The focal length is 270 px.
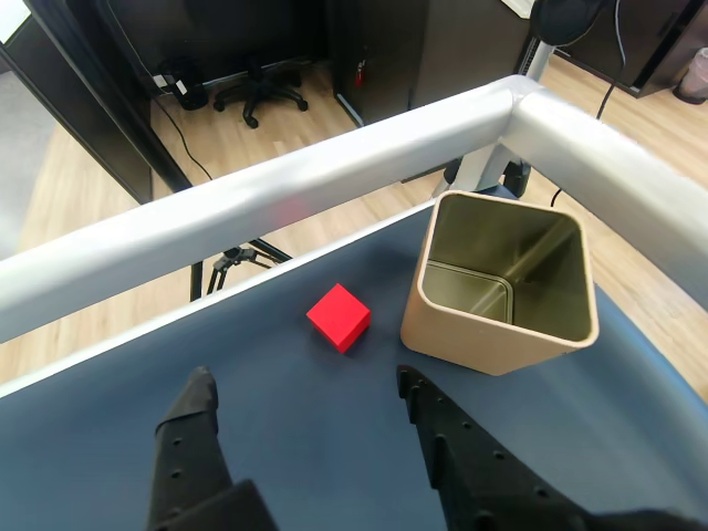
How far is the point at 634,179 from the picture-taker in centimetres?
13.5

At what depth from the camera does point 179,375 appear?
184 millimetres

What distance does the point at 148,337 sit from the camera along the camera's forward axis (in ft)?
0.644

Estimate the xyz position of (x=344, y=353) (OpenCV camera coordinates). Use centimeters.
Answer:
(-0.1, 5.9, 18.2)

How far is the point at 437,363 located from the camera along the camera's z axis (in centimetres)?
17.8

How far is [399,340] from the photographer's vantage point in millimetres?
184

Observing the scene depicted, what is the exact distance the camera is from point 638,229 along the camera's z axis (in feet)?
0.461

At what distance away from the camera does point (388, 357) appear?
0.180 metres

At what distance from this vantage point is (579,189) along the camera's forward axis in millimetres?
161

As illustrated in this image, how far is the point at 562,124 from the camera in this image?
0.157m

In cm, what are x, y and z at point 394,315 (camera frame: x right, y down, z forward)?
(3.4, 3.6, 19.1)

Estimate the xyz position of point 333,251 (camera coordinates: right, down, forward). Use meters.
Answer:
(-0.010, -0.011, 0.213)
